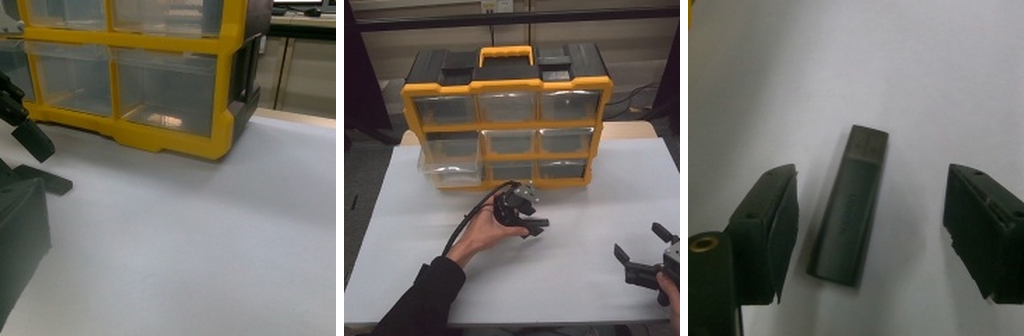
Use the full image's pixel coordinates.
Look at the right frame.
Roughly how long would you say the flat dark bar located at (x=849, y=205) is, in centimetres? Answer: It measures roughly 6.0 centimetres.
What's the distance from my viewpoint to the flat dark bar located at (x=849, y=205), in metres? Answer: The camera is 0.113 metres from the flat dark bar located at (x=849, y=205).
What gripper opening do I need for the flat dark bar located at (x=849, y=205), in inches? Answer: Something like 0.7 inches.
